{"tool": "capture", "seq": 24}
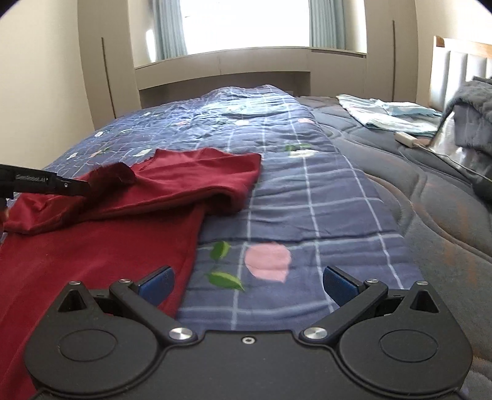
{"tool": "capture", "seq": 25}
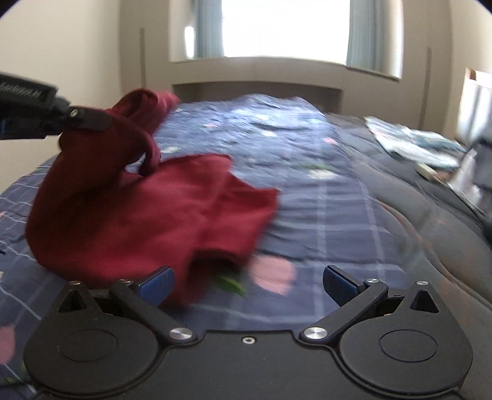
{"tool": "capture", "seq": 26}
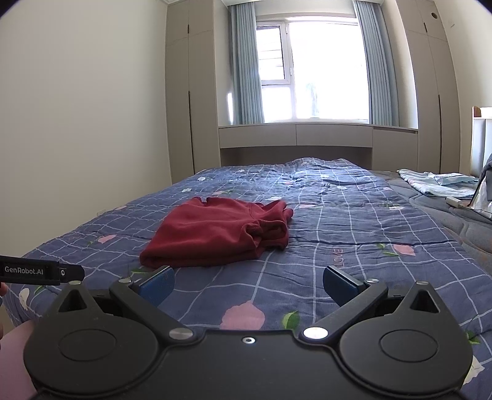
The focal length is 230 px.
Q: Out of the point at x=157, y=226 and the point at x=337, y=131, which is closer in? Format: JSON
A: {"result": "point at x=157, y=226"}
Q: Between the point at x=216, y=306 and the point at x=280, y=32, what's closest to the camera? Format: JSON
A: {"result": "point at x=216, y=306"}
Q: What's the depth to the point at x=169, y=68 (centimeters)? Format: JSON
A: {"result_cm": 185.1}
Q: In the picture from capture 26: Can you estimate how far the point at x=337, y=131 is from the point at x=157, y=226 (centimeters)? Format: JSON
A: {"result_cm": 169.9}
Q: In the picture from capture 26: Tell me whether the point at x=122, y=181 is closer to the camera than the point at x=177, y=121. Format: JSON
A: {"result": true}
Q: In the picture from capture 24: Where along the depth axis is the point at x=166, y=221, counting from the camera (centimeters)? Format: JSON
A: {"result_cm": 22.9}
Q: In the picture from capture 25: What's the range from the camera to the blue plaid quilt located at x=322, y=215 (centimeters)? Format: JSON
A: {"result_cm": 27.9}
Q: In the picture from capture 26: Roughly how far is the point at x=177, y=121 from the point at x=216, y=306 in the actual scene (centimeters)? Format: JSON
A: {"result_cm": 212.2}
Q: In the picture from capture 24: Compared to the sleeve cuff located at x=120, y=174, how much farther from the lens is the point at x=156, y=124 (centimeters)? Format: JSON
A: {"result_cm": 46.8}
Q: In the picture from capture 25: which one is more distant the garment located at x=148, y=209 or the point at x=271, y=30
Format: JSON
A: {"result": "point at x=271, y=30"}
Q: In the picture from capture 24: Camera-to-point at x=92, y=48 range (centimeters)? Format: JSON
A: {"result_cm": 121.0}
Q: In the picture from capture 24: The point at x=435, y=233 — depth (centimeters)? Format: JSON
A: {"result_cm": 22.9}
